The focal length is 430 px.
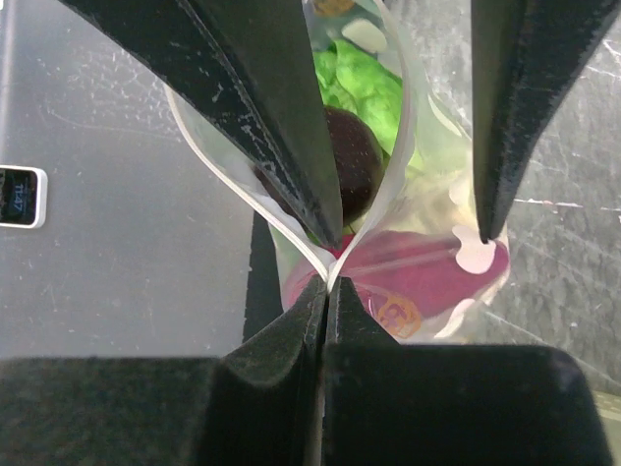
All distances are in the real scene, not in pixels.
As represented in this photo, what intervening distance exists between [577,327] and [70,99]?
0.64 m

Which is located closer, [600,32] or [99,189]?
[600,32]

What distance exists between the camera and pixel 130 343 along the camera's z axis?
53.8cm

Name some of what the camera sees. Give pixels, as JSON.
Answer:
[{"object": "magenta-purple root", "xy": [418, 267]}]

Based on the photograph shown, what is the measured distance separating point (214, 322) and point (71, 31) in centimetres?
41.0

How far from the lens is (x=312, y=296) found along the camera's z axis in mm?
119

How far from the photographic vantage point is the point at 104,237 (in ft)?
1.80

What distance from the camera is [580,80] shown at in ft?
1.28

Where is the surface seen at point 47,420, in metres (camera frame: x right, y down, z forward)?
(-0.019, 0.013, 0.032)

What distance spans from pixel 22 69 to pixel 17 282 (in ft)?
0.91

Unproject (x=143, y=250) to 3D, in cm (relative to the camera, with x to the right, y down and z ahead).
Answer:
(-19.9, 2.1, 53.1)

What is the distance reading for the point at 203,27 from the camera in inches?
2.54

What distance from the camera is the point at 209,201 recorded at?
0.50m

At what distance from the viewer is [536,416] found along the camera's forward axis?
29 millimetres

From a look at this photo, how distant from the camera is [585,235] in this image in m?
0.39

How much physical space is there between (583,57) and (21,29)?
0.71 m

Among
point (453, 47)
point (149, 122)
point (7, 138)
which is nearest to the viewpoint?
point (453, 47)
